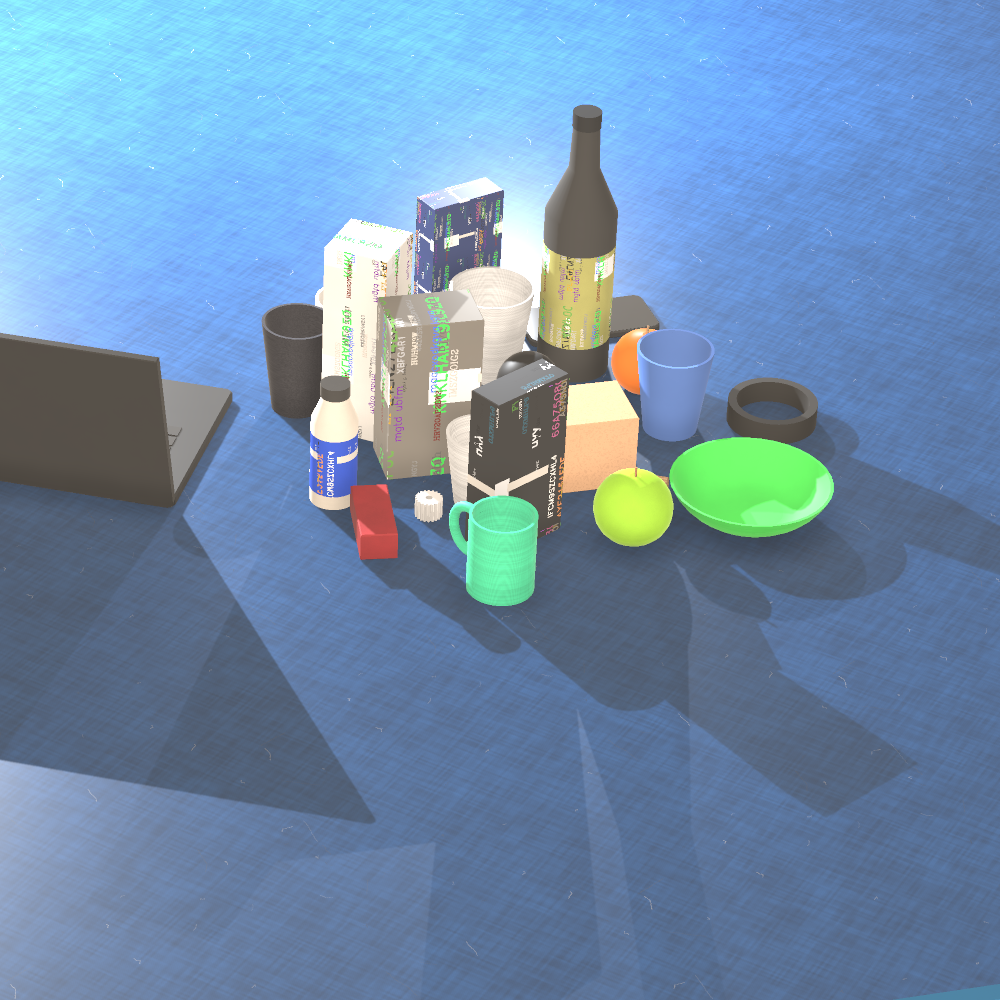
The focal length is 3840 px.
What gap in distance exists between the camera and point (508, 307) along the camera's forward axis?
13.029 feet

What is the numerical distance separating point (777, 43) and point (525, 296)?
2.813 ft

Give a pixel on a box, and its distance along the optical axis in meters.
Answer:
(520, 440), 3.702 meters

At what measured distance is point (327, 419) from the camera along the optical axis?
12.361 feet

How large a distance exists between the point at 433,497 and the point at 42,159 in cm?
85.0

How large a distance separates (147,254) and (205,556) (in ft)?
1.970

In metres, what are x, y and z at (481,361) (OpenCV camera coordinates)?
(-0.018, -0.138, 3.820)

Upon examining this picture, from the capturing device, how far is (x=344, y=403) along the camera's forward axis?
12.360 feet

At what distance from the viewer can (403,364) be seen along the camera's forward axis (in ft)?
12.464

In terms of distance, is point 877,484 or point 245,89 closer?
point 877,484

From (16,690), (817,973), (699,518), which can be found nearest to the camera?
(817,973)

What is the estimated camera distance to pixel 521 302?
3981 millimetres

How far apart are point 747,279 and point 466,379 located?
1.749 ft

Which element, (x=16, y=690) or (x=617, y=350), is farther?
(x=617, y=350)

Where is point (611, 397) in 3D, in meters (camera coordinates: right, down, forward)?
(0.112, -0.103, 3.869)

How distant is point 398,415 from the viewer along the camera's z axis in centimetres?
383.0

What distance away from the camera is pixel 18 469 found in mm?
3817

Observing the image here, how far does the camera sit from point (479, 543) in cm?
366.2

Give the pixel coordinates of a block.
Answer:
(373, 522)
